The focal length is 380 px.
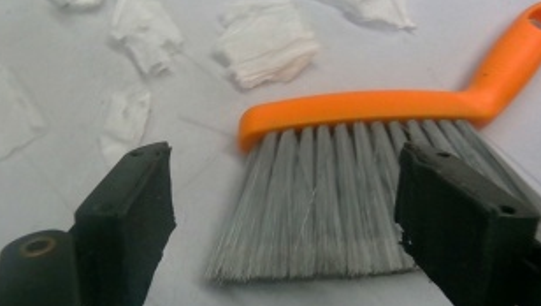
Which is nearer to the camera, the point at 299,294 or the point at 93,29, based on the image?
the point at 299,294

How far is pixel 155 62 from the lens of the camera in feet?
0.64

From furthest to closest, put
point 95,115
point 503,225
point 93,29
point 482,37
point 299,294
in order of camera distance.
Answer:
point 482,37, point 93,29, point 95,115, point 299,294, point 503,225

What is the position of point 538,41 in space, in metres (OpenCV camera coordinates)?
(0.139, -0.058, 0.205)

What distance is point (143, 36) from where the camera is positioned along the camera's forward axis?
20.3 cm

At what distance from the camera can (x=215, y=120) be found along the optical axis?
0.18m

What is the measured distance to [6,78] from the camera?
0.18m

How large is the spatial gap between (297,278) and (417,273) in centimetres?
4.8

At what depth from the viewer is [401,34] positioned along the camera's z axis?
0.22m

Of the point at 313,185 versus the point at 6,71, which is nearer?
the point at 313,185

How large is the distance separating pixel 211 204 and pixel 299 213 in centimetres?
3.9

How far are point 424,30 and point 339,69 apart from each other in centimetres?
6.2

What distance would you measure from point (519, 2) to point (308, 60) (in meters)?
0.15

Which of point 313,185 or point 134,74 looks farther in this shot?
point 134,74

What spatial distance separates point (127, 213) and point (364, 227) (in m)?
0.10

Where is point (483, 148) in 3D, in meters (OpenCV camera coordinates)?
(0.091, -0.002, 0.167)

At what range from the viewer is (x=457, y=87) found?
20.7cm

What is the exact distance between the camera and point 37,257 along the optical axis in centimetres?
6.2

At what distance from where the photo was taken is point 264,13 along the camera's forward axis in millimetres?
206

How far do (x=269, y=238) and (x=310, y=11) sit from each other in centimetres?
14.2

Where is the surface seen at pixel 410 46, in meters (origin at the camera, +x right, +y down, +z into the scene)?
(0.078, -0.060, 0.218)

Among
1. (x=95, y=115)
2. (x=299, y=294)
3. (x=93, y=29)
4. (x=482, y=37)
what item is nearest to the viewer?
(x=299, y=294)

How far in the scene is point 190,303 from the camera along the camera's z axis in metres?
0.14
